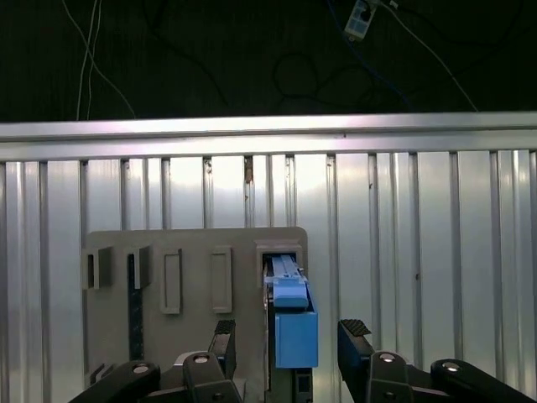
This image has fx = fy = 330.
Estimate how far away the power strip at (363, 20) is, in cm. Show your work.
Actual span: about 7.3 cm
Edge pixels: (351, 15), (370, 23)
Span in pixels = sqrt((370 - 351)^2 + (23 - 15)^2) = 21 px
Depth = focal length * actual span / span in pixels = 330 * 7.3 / 21 = 114.7 cm
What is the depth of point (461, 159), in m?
0.321
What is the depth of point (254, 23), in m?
1.144
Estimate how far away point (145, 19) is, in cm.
114.3
